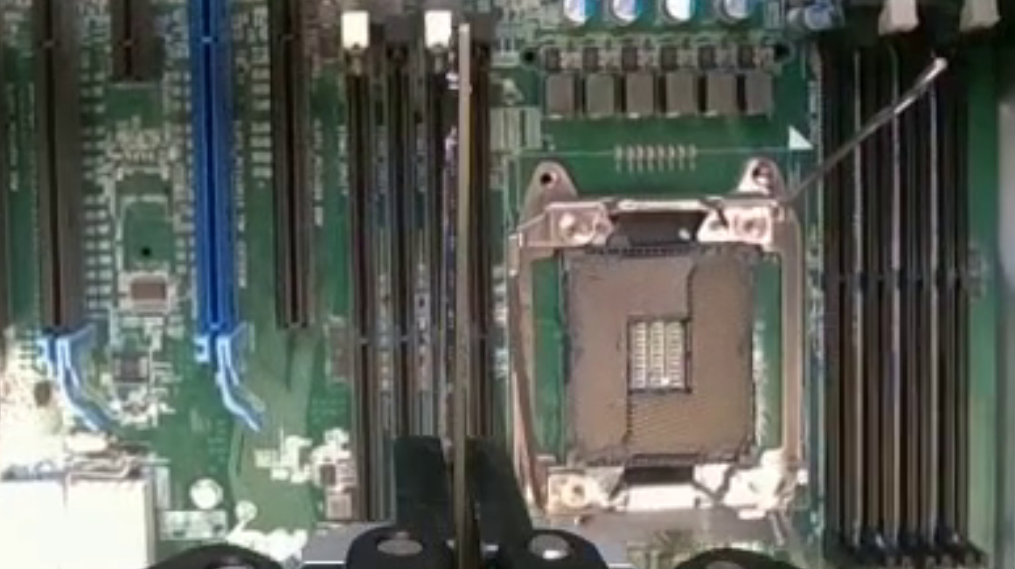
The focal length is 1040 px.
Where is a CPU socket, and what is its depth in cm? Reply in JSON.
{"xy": [656, 352], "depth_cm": 27.1}
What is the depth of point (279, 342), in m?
0.273
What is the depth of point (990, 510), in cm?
26.8
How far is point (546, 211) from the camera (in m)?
0.267
